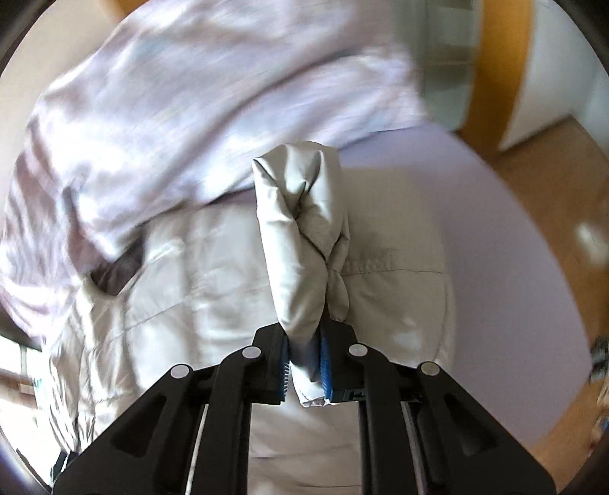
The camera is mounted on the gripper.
Depth of point x=327, y=194 from the viewer?
Approx. 11.0 centimetres.
How much distance lies between point x=327, y=194 and point x=204, y=163, point to point?
Approx. 22.8 centimetres.
i need the depth for point x=119, y=217
Approx. 26.1 centimetres.
How far from the camera would you say point x=193, y=195 is?
Approx. 29.1 centimetres.
